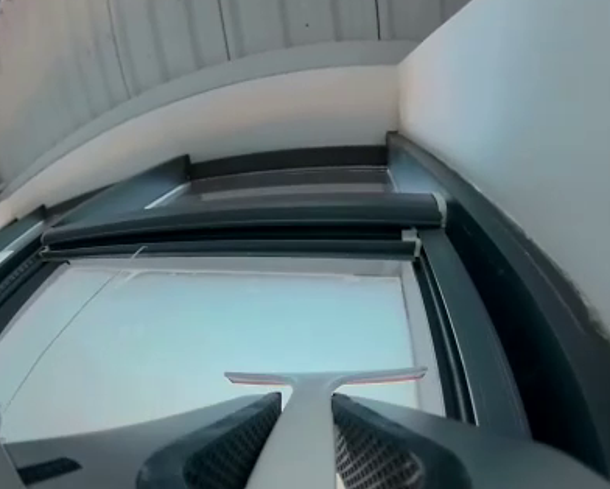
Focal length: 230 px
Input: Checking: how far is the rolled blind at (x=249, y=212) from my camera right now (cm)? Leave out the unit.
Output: 28.5
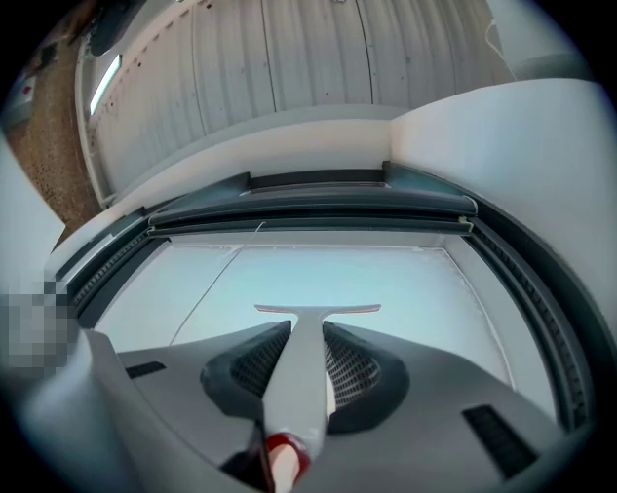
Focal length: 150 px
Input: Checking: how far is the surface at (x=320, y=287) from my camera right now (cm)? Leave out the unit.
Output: 21.7
